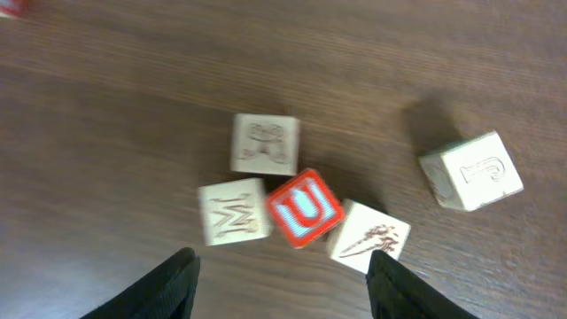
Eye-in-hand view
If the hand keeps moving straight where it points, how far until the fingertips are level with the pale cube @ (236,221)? About 47 millimeters along the axis.
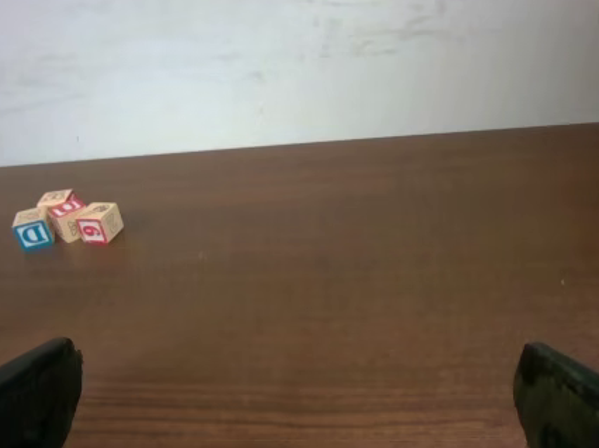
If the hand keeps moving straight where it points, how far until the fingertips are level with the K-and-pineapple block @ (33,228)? About 325 millimeters along the axis.
